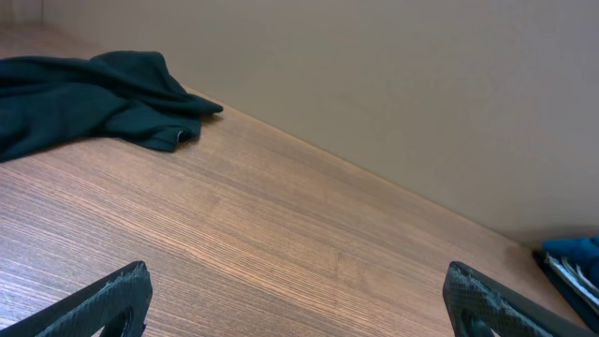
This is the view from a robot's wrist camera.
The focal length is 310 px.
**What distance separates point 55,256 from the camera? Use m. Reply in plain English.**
Around 0.234 meters.

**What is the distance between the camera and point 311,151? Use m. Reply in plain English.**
Close to 0.599 meters.

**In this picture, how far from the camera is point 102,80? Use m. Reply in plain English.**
Close to 0.398 meters.

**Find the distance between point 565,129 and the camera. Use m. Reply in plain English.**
Looks like 0.541 meters.

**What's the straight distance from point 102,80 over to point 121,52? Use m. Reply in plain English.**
About 0.067 meters.

